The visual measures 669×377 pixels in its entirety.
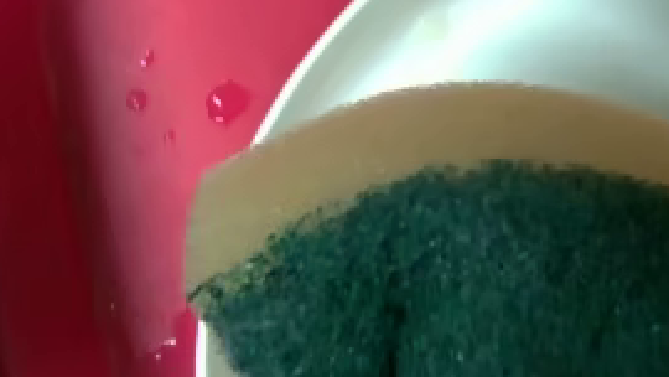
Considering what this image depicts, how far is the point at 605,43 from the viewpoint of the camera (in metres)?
0.144

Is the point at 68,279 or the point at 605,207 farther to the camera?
the point at 68,279

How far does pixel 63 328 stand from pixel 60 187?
0.083 ft

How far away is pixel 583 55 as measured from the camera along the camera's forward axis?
5.72 inches

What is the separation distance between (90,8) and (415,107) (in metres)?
0.089

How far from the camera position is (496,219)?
0.068 meters

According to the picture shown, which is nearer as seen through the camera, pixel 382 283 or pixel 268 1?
pixel 382 283

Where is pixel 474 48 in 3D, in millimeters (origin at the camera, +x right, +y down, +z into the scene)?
(26, -26, 147)

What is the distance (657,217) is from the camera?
6.9 cm

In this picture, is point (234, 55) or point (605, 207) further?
point (234, 55)

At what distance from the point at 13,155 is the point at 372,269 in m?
0.096

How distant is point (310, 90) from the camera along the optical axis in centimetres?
14.2

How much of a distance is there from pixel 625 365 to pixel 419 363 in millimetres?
20

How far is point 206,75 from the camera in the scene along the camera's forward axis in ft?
0.498

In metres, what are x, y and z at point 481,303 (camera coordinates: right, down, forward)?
(0.013, 0.010, 0.070)

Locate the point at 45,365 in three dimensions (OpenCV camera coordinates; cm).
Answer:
(-4.9, 3.1, 15.4)

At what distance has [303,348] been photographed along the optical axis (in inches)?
2.88

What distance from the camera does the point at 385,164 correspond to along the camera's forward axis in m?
0.072

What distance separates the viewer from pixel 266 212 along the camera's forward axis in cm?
7.5

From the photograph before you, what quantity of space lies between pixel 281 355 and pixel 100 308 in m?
0.097

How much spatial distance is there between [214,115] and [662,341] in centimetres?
10.0
